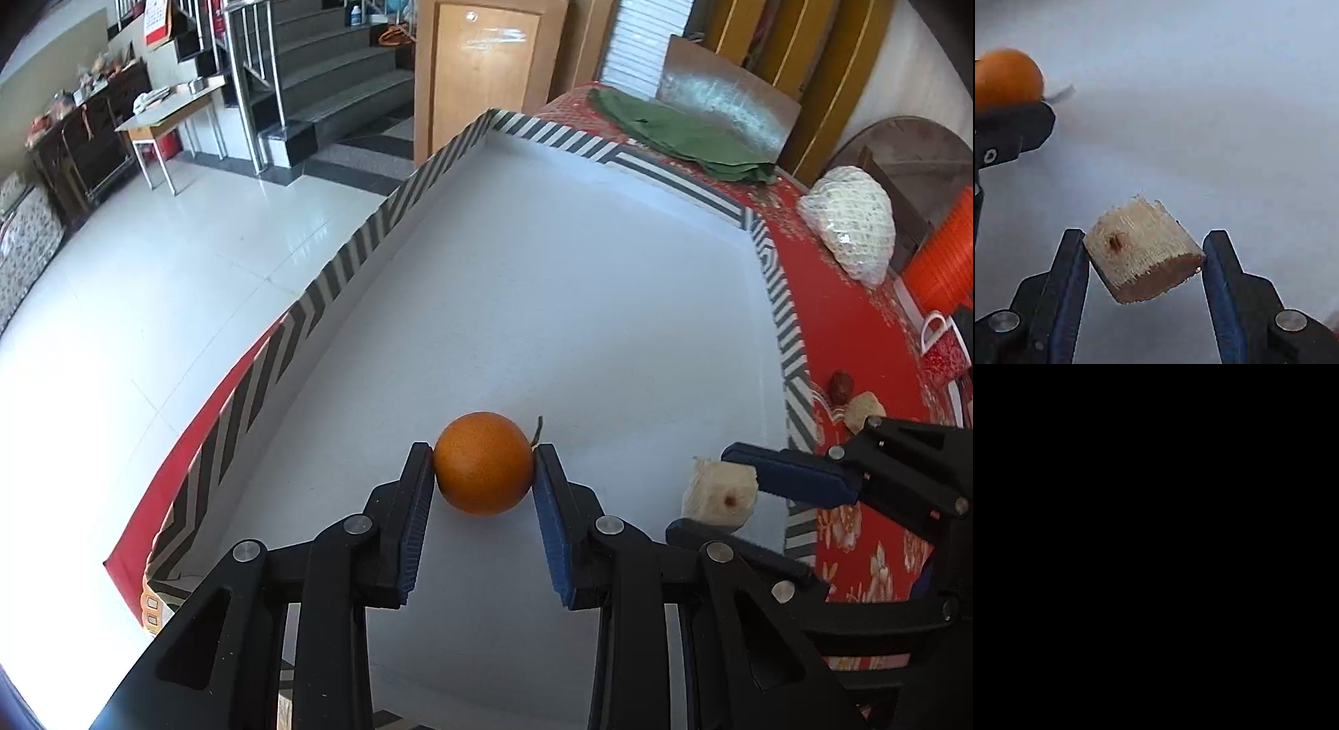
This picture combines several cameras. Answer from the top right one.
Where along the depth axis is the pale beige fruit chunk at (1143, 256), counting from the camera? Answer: 10.2 centimetres
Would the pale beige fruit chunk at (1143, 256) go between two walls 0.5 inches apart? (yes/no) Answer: no
